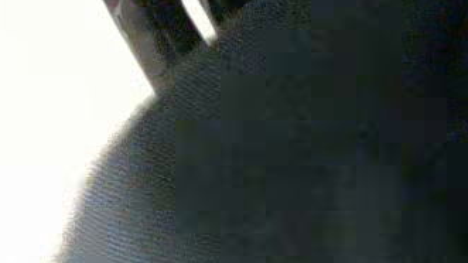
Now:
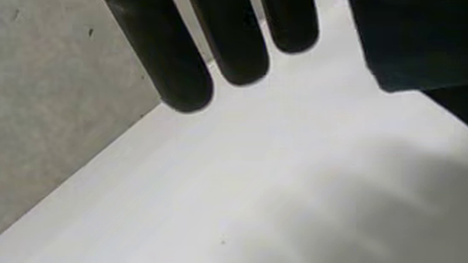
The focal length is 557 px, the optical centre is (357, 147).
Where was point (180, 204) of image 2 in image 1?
out of view
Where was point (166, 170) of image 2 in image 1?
out of view
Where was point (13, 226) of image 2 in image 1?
out of view
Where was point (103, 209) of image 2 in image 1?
out of view
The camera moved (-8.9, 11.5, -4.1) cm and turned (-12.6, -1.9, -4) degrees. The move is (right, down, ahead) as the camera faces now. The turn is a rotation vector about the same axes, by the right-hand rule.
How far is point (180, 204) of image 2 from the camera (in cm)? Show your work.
In image 1: out of view, so can't triangulate
Depth ≈ 39.0 cm
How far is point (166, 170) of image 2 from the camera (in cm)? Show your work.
In image 1: out of view, so can't triangulate
Depth ≈ 44.7 cm
